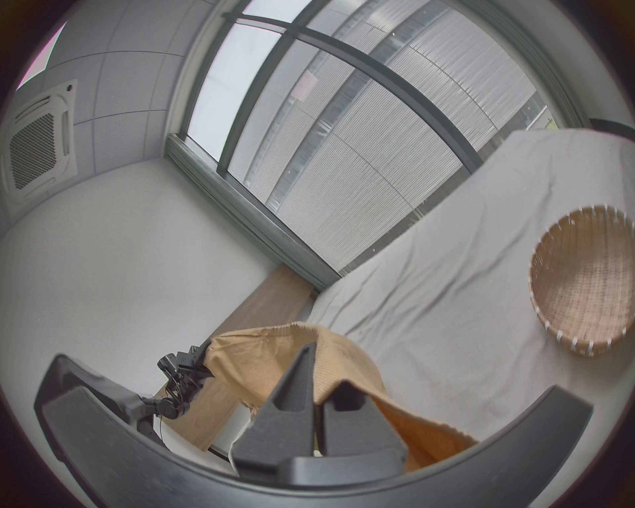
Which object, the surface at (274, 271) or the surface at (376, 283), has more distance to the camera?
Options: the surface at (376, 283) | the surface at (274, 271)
the surface at (274, 271)

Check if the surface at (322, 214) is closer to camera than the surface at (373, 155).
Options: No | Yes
No

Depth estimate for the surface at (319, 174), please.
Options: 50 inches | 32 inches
50 inches

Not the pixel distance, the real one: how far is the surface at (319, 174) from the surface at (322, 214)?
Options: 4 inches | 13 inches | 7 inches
13 inches

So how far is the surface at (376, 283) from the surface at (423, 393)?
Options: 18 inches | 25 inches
25 inches

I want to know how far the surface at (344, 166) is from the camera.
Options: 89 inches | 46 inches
46 inches

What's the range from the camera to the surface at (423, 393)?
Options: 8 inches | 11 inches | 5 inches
11 inches

